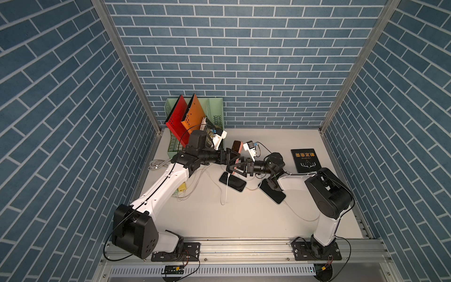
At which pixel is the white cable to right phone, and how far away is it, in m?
(283, 200), 0.898 m
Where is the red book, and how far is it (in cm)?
(179, 113), 87.8 cm
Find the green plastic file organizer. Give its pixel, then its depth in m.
(213, 109), 1.075 m
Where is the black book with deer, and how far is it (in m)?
(305, 160), 1.055 m
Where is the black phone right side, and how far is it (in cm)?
(278, 196), 90.8 cm
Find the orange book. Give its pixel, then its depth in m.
(194, 114), 0.903 m
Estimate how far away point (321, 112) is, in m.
1.171
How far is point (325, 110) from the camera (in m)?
1.158
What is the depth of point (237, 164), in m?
0.715
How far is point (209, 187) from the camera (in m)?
0.944
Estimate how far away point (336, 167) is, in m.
1.095
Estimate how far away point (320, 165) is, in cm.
103.6
